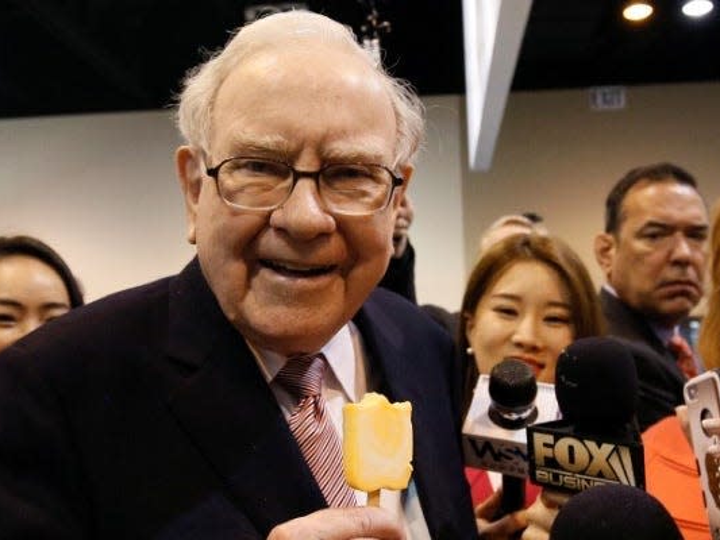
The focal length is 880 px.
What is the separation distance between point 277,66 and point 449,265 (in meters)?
5.77

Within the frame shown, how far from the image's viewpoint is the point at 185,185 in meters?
1.37

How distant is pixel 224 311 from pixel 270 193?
0.65 ft

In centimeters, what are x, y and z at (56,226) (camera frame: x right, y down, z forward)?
(-252, -36, 723)

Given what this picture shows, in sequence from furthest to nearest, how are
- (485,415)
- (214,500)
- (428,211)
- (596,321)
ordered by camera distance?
(428,211)
(596,321)
(485,415)
(214,500)

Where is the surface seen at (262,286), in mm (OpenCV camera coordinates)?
(-137, 24, 1241)

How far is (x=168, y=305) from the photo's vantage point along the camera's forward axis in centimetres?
136

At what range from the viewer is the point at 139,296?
1.37 meters

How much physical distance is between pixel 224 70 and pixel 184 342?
0.40 m

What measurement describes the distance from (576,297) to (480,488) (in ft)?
2.09

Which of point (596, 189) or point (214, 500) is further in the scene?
point (596, 189)

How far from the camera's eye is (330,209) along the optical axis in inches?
48.4

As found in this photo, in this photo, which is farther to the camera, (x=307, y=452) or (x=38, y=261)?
(x=38, y=261)

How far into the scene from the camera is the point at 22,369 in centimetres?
118

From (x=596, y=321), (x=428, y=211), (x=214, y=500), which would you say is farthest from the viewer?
(x=428, y=211)

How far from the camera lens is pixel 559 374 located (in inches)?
56.3

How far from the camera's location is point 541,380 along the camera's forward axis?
2393 mm

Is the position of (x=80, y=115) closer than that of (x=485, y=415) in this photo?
No

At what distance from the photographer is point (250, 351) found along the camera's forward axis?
131 cm

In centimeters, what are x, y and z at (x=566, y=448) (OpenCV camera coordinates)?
(30, 26, 131)

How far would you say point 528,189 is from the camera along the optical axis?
701 centimetres

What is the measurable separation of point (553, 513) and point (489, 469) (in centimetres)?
22

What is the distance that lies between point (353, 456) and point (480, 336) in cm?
147
